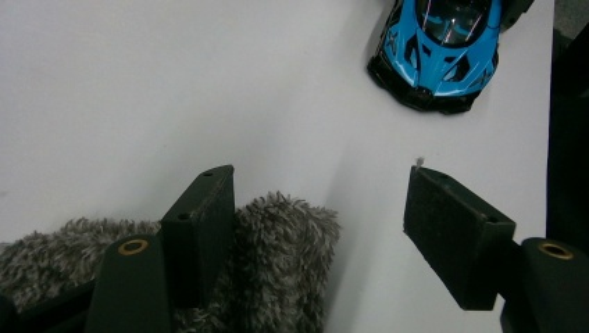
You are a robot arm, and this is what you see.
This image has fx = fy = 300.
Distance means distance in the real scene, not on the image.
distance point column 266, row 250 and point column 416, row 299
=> 0.090 m
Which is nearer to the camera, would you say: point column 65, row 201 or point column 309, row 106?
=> point column 65, row 201
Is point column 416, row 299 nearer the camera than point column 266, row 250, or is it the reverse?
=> point column 266, row 250
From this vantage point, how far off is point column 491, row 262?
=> 0.068 m
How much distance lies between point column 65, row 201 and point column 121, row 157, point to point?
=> 0.031 m
